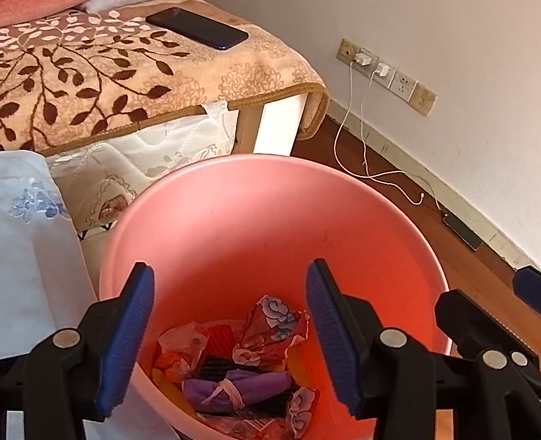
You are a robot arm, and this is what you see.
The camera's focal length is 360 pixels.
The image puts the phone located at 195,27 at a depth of 471 mm.
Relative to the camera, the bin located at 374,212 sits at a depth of 283 mm.
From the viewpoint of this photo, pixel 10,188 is 223 mm away.
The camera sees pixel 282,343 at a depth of 355 mm.
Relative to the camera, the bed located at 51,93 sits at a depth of 315 mm.
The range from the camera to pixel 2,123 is 278 mm.
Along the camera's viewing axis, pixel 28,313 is 176 mm out.
